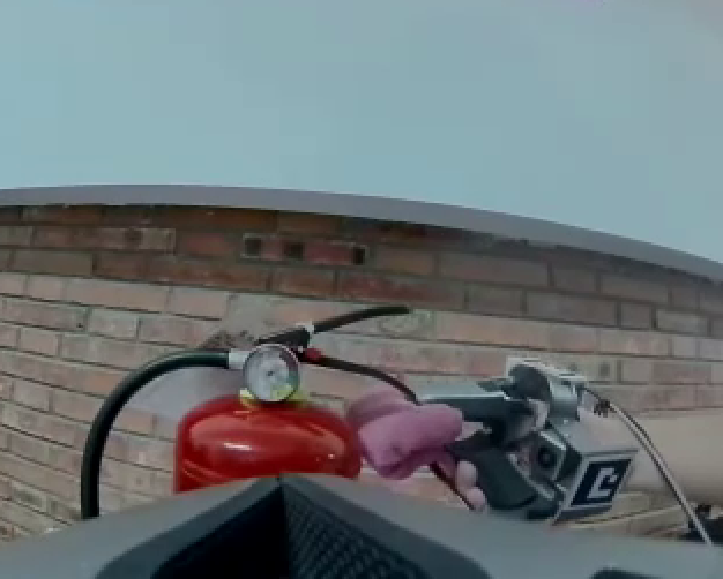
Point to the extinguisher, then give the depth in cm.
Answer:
(262, 441), 18.5 cm

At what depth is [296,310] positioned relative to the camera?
614 millimetres

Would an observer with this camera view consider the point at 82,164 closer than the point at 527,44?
Yes

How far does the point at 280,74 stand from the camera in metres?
0.52

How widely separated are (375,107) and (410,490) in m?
0.66

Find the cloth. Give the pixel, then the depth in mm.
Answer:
[398, 432], 250 mm

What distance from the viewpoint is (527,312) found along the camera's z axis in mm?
678

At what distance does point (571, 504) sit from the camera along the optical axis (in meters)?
0.23

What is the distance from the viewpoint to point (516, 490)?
0.809 ft

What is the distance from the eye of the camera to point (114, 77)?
1.566 feet

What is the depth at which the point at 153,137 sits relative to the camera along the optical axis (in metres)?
0.47

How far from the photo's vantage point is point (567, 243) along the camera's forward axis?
63.7 centimetres

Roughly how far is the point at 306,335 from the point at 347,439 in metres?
0.07

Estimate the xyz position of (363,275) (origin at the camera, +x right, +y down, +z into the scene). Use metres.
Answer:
(0.005, -0.025, 0.642)

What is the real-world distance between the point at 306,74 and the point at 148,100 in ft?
0.89

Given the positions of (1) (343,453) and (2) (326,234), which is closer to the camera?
(1) (343,453)

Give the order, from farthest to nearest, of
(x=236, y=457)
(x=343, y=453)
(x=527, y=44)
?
(x=527, y=44) > (x=343, y=453) > (x=236, y=457)

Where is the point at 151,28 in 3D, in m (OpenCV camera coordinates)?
(-0.371, -0.516, 0.501)

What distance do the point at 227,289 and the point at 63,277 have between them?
367 millimetres
